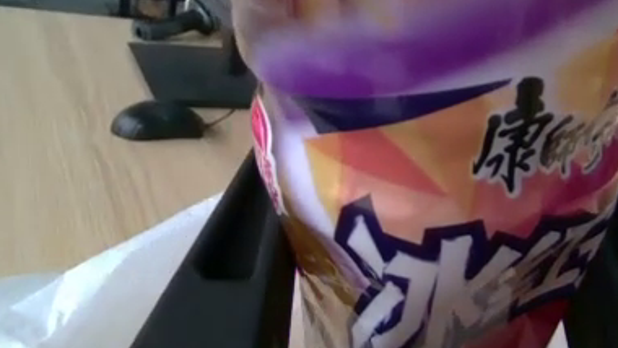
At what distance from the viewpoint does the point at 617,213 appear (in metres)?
0.09

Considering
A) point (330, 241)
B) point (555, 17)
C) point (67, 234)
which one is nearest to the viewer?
point (555, 17)

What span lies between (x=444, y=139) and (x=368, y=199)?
13 millimetres

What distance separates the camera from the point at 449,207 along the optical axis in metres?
0.07

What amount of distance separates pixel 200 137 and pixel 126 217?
0.475 feet

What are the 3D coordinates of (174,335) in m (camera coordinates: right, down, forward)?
(-0.017, 0.021, 0.074)

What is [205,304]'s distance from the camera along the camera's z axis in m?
0.08

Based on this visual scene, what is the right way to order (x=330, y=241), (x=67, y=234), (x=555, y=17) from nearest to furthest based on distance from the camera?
(x=555, y=17) < (x=330, y=241) < (x=67, y=234)

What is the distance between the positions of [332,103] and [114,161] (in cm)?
44.1

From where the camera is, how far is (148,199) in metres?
0.43

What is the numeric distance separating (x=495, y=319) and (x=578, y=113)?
0.04 m

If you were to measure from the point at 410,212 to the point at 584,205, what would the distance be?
26 millimetres

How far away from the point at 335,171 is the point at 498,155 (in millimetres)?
21

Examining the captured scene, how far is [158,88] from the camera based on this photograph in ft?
2.00

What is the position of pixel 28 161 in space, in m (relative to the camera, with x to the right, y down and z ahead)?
(-0.224, -0.011, 0.458)

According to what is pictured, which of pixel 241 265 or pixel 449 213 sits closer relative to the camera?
pixel 449 213

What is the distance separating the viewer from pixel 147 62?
26.91 inches

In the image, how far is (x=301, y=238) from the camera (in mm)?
83

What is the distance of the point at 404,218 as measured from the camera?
0.07 metres

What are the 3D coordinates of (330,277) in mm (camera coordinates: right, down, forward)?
(4, 16, 82)

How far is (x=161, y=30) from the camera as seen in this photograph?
2.664 ft

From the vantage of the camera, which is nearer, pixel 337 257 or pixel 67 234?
pixel 337 257
